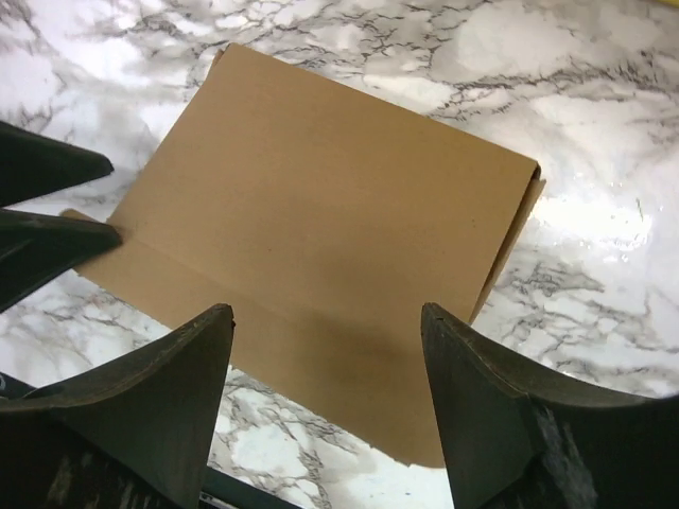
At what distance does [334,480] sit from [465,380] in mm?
234

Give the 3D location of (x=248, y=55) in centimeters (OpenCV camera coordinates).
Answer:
(-5.6, -12.0, 24.7)

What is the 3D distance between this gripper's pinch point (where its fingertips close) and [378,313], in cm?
5.1

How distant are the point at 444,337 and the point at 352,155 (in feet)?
0.443

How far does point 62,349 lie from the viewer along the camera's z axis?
339 millimetres

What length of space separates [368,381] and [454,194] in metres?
0.102

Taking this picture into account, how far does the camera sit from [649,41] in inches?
8.87

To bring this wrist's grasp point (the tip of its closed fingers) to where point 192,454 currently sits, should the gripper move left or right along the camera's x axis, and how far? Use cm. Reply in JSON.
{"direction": "left", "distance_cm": 3.2}

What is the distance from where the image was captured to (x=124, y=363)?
9.2cm

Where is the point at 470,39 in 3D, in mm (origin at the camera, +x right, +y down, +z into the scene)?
(77, -130, 247)

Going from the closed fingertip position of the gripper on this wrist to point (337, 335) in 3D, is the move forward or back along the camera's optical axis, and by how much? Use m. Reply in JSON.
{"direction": "forward", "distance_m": 0.043}

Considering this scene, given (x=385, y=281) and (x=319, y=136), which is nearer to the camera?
(x=385, y=281)

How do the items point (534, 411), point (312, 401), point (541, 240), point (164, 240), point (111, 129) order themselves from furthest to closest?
point (111, 129)
point (541, 240)
point (164, 240)
point (312, 401)
point (534, 411)

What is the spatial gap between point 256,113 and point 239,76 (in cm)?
2.9

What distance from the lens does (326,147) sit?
224 millimetres

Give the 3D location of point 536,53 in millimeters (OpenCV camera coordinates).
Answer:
(113, -118, 239)

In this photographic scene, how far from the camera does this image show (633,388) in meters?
0.238

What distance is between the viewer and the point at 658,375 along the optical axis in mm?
234

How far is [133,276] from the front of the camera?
206 millimetres

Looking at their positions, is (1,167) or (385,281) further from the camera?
(1,167)

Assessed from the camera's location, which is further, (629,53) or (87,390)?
(629,53)

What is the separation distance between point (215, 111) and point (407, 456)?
0.203m

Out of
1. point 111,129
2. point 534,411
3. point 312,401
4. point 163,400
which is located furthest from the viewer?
point 111,129

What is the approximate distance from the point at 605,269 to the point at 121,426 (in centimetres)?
25.3

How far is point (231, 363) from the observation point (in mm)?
190

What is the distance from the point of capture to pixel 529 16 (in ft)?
0.783

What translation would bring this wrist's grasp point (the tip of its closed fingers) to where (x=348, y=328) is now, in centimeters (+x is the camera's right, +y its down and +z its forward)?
(0.9, 1.3, 4.4)
